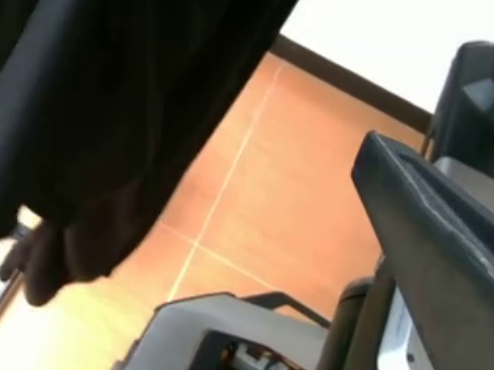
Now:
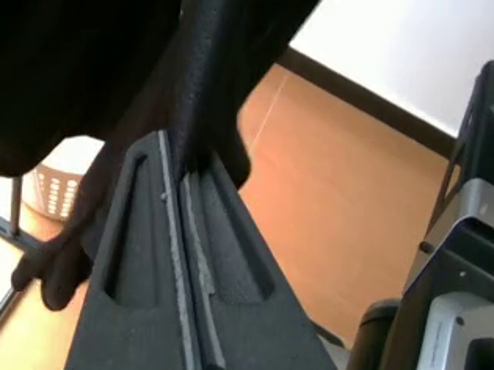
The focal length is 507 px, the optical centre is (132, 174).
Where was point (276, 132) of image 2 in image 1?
[272, 122]
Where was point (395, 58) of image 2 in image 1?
[390, 46]
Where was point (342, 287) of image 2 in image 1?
[338, 274]
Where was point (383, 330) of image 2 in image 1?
[357, 305]
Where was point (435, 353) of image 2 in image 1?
[400, 324]
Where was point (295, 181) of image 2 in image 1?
[291, 170]
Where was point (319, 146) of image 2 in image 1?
[315, 135]
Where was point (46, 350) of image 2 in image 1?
[44, 338]
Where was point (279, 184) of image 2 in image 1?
[276, 173]
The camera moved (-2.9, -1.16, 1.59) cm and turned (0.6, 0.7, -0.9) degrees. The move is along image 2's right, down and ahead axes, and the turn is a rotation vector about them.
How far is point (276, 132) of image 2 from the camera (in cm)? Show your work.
In image 1: (272, 122)
Lens distortion: small
With the camera's turn undone = (272, 122) rotated by (-0.6, -0.7, 0.9) degrees = (266, 130)
Parallax in x = 266 − 276 = -10 px
Pixels from centre = 266 − 132 = 134 px
Depth = (focal length × move right − pixels from centre × move ahead) / parallax = (507 × (-2.9) − 134 × 1.59) / (-10) = (-1470.3 − 213.06) / (-10) = -1683.36 / (-10) = 168.3 cm
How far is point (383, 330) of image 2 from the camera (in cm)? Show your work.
In image 1: (357, 305)
Lens distortion: small
With the camera's turn undone = (357, 305) rotated by (-0.6, -0.7, 0.9) degrees = (348, 313)
Parallax in x = 348 − 383 = -35 px
Pixels from centre = 348 − 132 = 216 px
Depth = (focal length × move right − pixels from centre × move ahead) / parallax = (507 × (-2.9) − 216 × 1.59) / (-35) = (-1470.3 − 343.44) / (-35) = -1813.74 / (-35) = 51.8 cm
